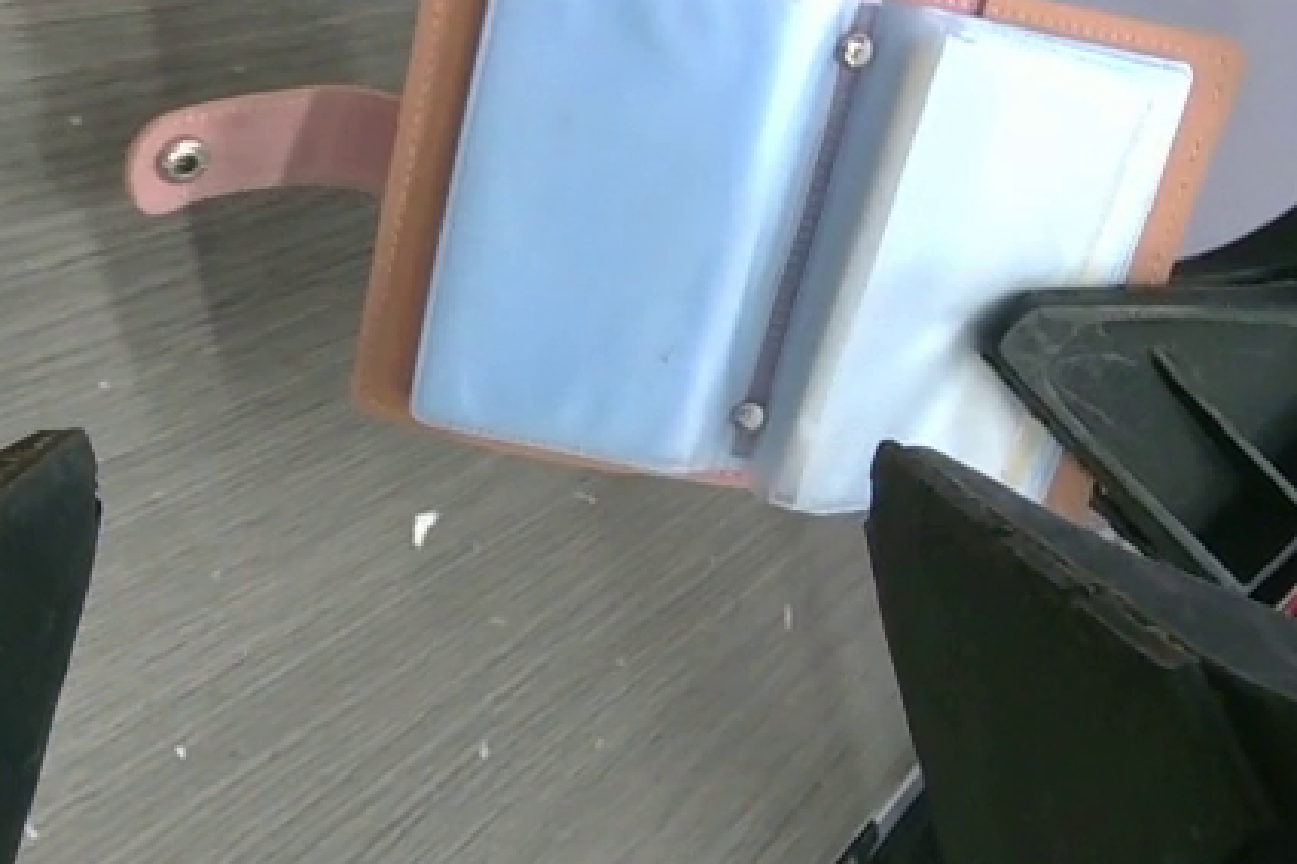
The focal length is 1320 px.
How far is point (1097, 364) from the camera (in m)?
0.256
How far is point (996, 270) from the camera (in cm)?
24.8
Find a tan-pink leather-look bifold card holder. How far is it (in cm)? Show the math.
Pixel: (740, 151)
Endpoints: (209, 103), (1066, 286)
Span in the image = sqrt((1066 - 209)**2 + (286 - 103)**2) = 876 px
True span ~ 16.6 cm
Distance from the camera = focal length * true span / span in the image = 1320 * 16.6 / 876 = 25.0 cm
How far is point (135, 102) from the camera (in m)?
0.275
